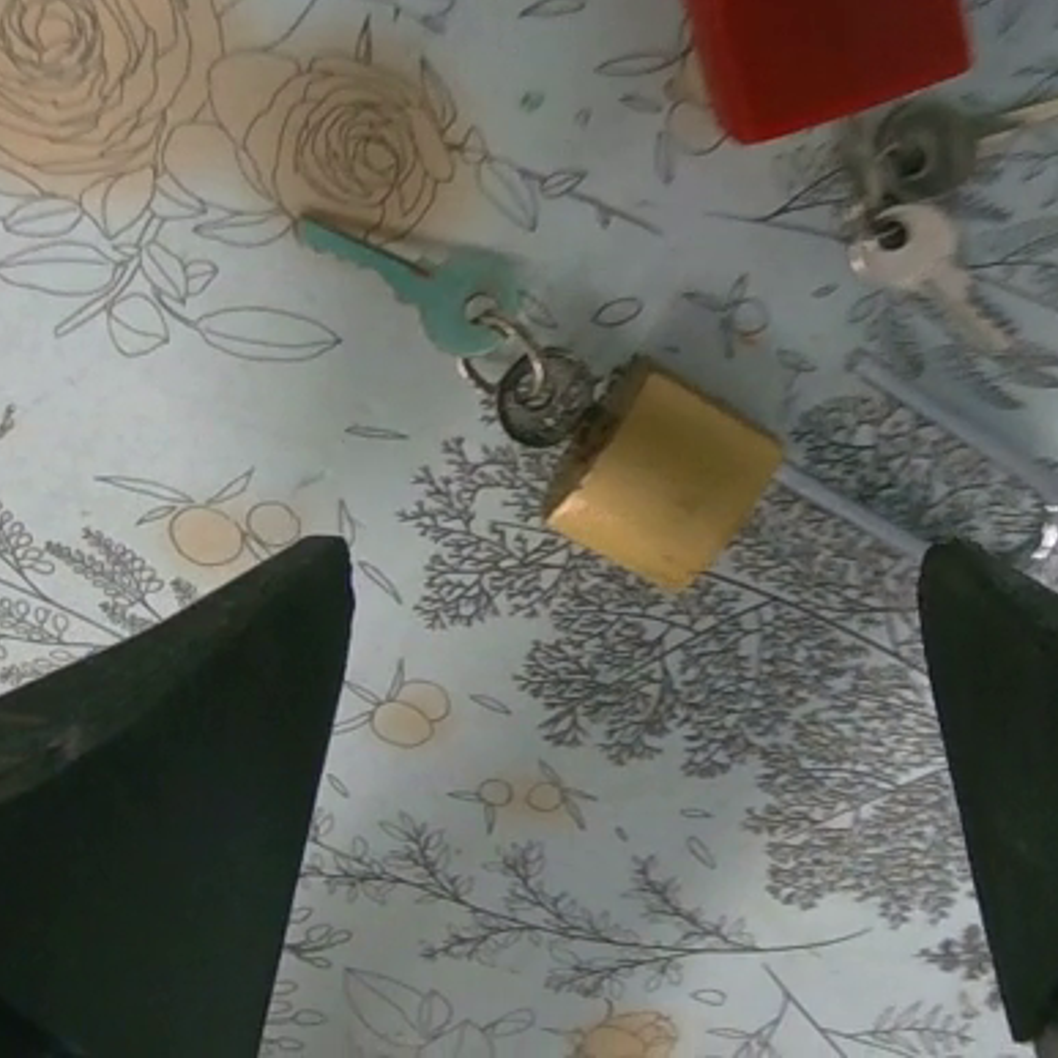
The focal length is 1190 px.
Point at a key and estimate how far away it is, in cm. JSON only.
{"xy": [906, 252], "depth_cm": 17.7}
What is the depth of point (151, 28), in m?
0.157
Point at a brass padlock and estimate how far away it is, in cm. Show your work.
Location: (673, 463)
Edges: (611, 559), (712, 397)
Apparent size = √((712 − 611)² + (559 − 397)²) = 191 px
Actual size ≈ 2.9 cm
Depth = focal length × actual size / apparent size = 1190 × 2.9 / 191 = 18.1 cm
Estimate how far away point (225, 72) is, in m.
0.160
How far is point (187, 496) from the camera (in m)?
0.185
